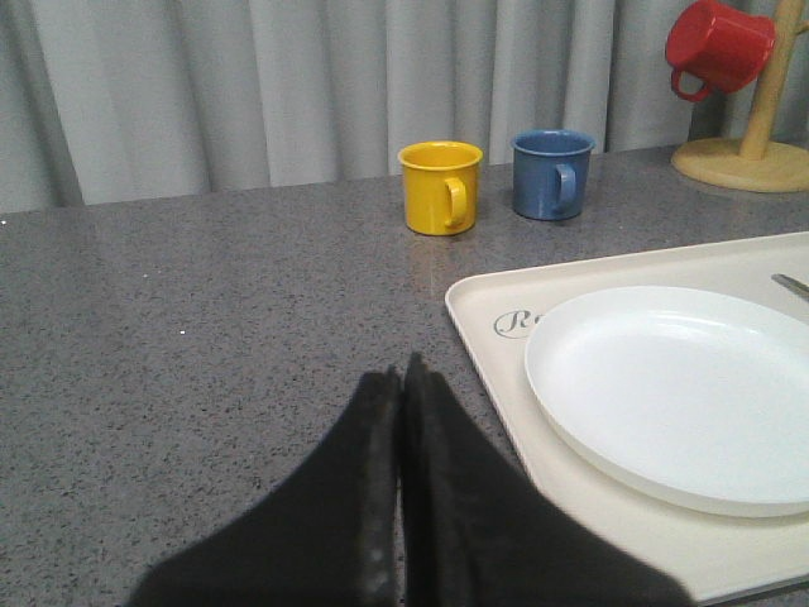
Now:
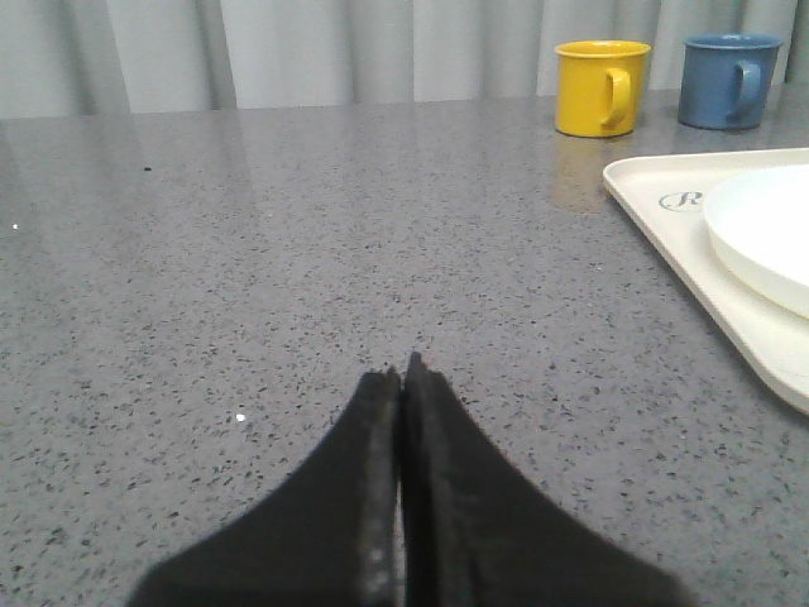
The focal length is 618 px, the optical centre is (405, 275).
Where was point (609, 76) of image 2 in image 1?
[448, 186]
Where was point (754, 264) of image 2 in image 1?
[560, 426]
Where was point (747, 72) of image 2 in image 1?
[564, 177]
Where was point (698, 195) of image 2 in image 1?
[526, 314]
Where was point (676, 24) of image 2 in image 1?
[508, 107]
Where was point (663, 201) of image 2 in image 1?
[497, 325]
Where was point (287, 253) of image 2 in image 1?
[145, 428]
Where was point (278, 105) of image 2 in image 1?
[130, 199]
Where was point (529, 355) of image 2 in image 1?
hidden
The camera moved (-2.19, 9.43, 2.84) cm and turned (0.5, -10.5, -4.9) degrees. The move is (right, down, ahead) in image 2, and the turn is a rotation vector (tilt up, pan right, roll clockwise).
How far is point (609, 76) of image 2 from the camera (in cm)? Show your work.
Match in image 1: (448, 186)
Lens distortion: small
With the camera's turn undone = (448, 186) rotated by (-0.5, 10.5, 4.9) degrees = (572, 198)
Disparity in y = 198 - 76 = 122 px
Pixels from centre = 198 - 275 = -77 px
Depth = (focal length * move down - pixels from centre * move ahead) / disparity = (618 * 9.43 - (-77) * 2.84) / 122 = (5827.74 - (-218.68)) / 122 = 6046.42 / 122 = 49.6 cm
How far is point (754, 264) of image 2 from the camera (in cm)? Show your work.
Match in image 1: (560, 426)
Lens distortion: small
With the camera's turn undone = (560, 426) rotated by (-0.5, 10.5, 4.9) degrees = (673, 460)
Disparity in y = 460 - 264 = 196 px
Pixels from centre = 460 - 275 = 185 px
Depth = (focal length * move down - pixels from centre * move ahead) / disparity = (618 * 9.43 - 185 * 2.84) / 196 = (5827.74 - 525.4) / 196 = 5302.34 / 196 = 27.1 cm
